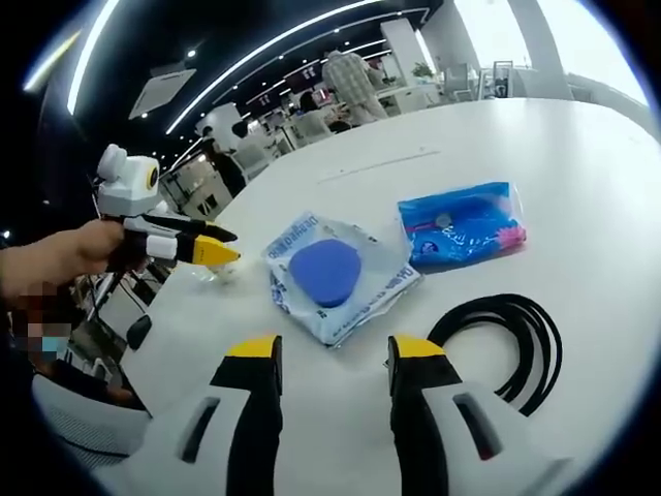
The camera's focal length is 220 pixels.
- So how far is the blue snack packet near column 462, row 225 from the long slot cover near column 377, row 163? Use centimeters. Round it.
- My estimate is 31 cm.
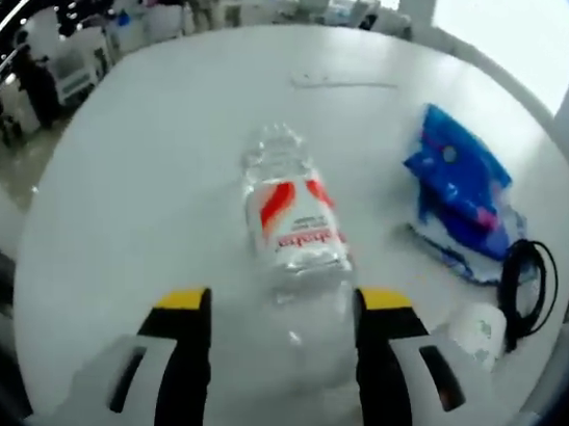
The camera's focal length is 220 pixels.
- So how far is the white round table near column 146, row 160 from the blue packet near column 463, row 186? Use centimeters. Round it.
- My estimate is 32 cm.
